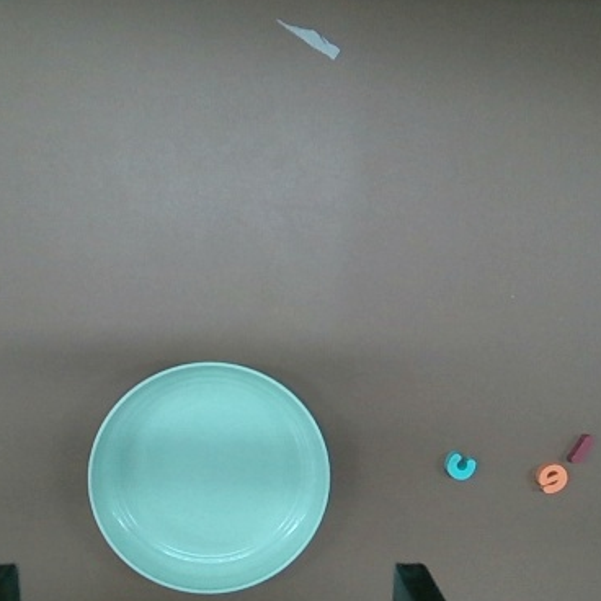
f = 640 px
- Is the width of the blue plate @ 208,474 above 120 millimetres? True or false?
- true
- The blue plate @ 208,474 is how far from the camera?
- around 538 millimetres
